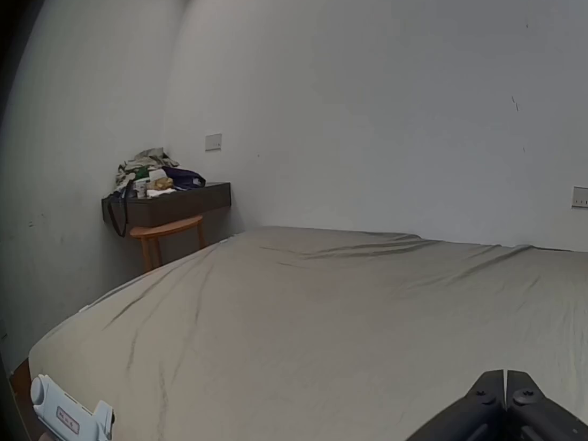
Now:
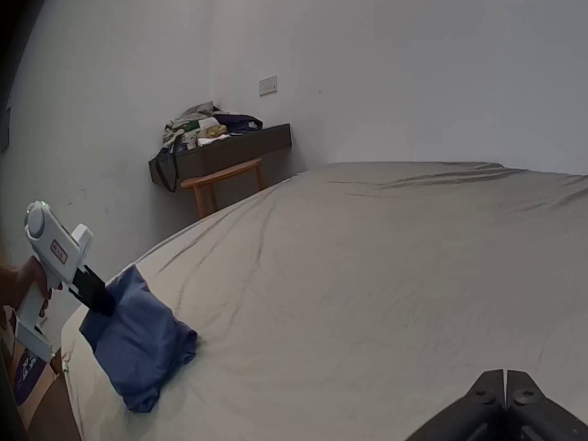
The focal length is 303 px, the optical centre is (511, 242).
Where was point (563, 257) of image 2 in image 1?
[445, 331]
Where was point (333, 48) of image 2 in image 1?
[273, 113]
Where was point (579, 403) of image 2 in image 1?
out of view
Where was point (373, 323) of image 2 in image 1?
[283, 383]
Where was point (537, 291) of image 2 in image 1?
[415, 361]
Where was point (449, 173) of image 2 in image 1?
[368, 244]
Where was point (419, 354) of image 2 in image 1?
[314, 409]
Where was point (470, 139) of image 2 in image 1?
[390, 211]
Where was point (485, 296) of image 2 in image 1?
[371, 365]
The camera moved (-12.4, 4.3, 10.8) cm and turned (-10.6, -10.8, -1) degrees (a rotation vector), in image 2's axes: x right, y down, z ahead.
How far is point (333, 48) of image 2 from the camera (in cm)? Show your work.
Same point in image 1: (273, 113)
Lens distortion: too large to triangulate
Estimated depth ≈ 112.5 cm
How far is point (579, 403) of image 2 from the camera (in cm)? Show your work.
Same point in image 1: out of view, so can't triangulate
Estimated depth ≈ 29.6 cm
